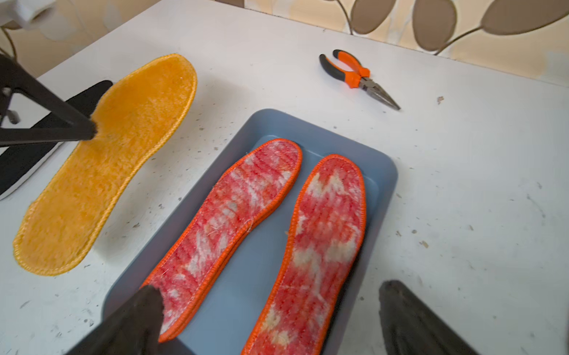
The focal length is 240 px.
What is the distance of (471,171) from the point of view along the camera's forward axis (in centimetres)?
32.1

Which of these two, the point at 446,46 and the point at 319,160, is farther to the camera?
the point at 446,46

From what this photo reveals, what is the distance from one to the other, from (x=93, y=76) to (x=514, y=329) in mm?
669

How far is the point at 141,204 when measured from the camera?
0.296 meters

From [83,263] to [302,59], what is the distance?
0.431m

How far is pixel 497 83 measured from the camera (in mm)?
404

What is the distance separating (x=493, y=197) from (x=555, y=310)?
4.20 inches

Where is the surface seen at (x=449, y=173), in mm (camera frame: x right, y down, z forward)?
(203, -6, 320)

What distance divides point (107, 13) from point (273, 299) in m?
0.725

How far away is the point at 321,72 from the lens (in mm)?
426

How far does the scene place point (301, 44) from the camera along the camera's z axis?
1.548ft

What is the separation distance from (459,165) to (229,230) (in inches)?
11.57

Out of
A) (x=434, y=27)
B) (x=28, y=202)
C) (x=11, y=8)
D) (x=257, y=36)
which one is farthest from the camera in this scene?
(x=257, y=36)

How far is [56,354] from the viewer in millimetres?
220

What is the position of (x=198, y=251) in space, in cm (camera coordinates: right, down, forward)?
(-8.8, 7.0, 24.8)

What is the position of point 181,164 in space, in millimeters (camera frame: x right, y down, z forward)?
(-142, -17, 327)

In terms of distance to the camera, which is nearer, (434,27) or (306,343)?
(306,343)

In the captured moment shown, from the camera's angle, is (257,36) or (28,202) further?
(257,36)

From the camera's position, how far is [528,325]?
23.9 cm

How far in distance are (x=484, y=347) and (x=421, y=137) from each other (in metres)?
0.222

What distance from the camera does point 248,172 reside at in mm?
296

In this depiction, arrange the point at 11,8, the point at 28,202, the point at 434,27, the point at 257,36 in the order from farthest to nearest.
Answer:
1. the point at 257,36
2. the point at 434,27
3. the point at 28,202
4. the point at 11,8

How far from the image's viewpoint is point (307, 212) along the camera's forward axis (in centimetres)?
26.5
